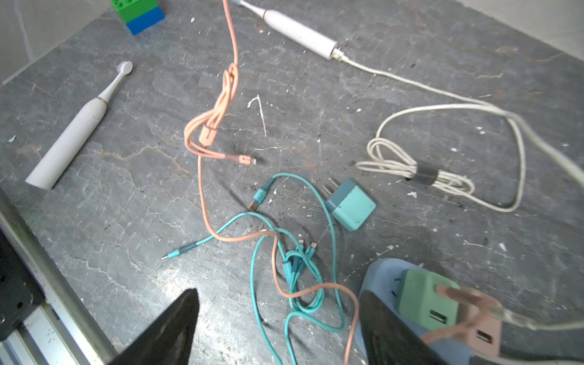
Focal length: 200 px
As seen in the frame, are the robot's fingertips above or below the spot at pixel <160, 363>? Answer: Above.
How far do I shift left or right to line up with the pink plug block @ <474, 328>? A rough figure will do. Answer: Right 15 cm.
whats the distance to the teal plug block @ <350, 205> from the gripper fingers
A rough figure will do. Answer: 16 cm.
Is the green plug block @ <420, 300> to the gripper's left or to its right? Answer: Right.
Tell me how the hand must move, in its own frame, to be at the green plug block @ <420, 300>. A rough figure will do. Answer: Right 11 cm, then down 6 cm, then forward 5 cm.
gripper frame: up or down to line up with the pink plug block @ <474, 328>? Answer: Down.
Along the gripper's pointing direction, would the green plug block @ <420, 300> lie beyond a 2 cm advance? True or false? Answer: True.
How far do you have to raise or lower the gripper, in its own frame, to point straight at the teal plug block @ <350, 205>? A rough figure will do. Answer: Down 4 cm.
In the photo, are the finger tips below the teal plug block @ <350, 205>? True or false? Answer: True.
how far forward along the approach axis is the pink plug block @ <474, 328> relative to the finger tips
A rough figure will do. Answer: 3 cm.
